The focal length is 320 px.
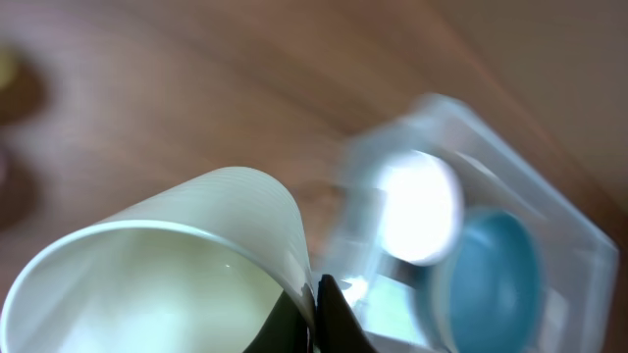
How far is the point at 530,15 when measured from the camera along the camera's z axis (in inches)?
16.17

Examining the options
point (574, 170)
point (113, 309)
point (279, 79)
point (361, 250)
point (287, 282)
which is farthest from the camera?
point (574, 170)

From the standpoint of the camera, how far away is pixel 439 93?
0.457 meters

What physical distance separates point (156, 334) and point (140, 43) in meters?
0.261

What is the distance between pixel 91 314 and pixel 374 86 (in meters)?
0.371

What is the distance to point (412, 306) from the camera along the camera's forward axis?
0.429m

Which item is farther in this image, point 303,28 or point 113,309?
point 303,28

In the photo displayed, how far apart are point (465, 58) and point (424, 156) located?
24.4 centimetres

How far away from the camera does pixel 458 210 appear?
0.374 meters

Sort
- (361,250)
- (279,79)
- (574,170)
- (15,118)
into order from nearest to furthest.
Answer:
1. (15,118)
2. (279,79)
3. (361,250)
4. (574,170)

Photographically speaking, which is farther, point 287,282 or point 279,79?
point 279,79

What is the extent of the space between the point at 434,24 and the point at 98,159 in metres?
0.449

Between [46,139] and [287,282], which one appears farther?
[46,139]

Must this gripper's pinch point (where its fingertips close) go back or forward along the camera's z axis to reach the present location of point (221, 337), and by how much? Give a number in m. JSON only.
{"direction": "forward", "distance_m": 0.020}

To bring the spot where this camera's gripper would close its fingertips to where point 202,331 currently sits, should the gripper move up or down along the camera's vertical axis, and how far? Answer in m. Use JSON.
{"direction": "down", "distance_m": 0.023}

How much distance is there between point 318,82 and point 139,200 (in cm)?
22.0

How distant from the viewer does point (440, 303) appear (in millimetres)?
362

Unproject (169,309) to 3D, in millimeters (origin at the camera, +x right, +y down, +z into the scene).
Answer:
(-53, 48, 115)

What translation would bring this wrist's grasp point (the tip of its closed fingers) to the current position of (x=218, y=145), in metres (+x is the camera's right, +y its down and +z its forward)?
(-0.093, -0.064, 0.214)

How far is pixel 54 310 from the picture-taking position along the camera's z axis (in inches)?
3.37

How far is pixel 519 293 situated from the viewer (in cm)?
45.2

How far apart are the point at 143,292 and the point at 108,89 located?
22.1 centimetres

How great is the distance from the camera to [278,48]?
1.115 ft

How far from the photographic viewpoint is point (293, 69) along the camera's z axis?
34.9 cm

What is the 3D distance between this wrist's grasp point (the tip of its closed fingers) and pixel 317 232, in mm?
267

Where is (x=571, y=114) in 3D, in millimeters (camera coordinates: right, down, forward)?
(446, -110, 547)

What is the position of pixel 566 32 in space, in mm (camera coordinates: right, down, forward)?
(331, -190, 414)
